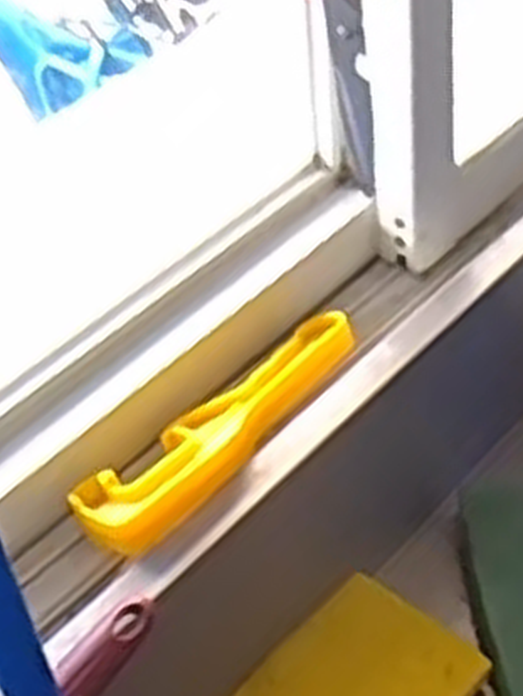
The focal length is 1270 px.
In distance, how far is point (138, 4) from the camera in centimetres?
278.8

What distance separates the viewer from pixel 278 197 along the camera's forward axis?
2.587 feet

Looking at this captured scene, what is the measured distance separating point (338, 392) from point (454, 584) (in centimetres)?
15.6

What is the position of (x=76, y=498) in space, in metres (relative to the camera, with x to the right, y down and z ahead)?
(-0.094, 0.075, 0.663)

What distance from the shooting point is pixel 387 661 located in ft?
2.367

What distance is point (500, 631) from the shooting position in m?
0.732

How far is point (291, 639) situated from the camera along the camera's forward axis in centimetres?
74.0

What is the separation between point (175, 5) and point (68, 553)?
7.667ft

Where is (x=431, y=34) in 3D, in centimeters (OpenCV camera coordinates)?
(9.7, -17.9, 70.7)

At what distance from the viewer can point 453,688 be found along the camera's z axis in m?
0.705

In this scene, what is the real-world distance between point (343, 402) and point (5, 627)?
278 mm

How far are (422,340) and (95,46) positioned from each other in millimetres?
2293

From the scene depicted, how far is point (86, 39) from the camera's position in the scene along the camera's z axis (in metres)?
2.870

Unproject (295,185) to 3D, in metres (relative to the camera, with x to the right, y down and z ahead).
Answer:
(0.021, -0.103, 0.798)

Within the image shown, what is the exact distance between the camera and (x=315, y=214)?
79.5 cm

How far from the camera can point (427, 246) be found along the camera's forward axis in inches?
30.95
